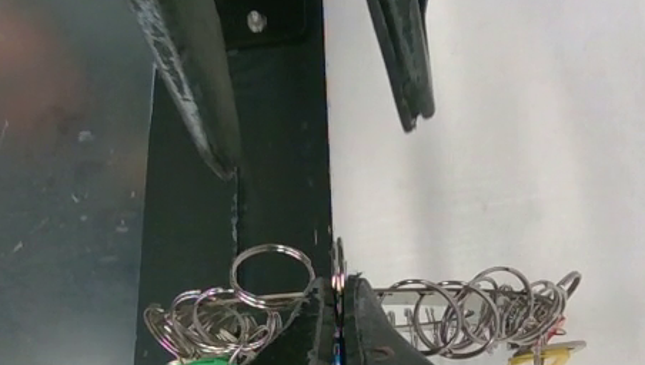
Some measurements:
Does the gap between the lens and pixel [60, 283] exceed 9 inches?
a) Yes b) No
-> a)
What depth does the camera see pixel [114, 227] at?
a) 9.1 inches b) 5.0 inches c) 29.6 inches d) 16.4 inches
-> d)
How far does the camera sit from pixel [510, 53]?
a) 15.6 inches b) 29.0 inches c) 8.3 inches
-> a)
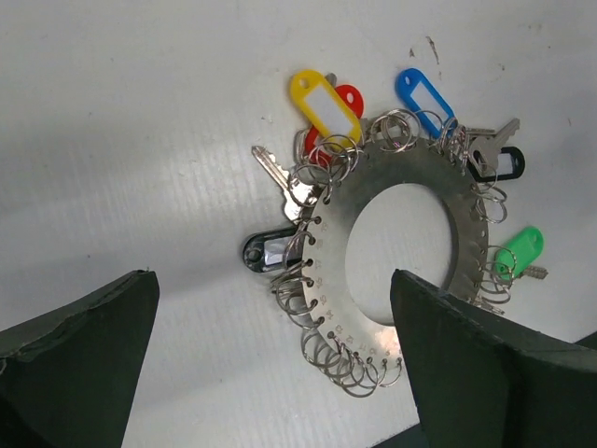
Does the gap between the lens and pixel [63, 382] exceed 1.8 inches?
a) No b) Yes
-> b)
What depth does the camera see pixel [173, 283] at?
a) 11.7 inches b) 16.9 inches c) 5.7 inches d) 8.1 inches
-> d)
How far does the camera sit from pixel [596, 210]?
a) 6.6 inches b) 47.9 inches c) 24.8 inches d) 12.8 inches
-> d)
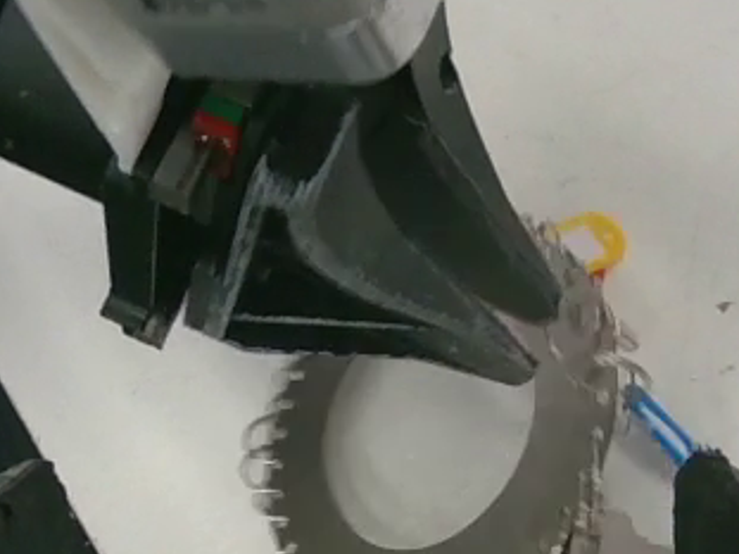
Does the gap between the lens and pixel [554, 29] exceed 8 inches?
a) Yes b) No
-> a)
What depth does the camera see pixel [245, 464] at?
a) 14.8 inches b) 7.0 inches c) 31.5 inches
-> a)
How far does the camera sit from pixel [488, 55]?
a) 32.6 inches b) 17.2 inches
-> b)
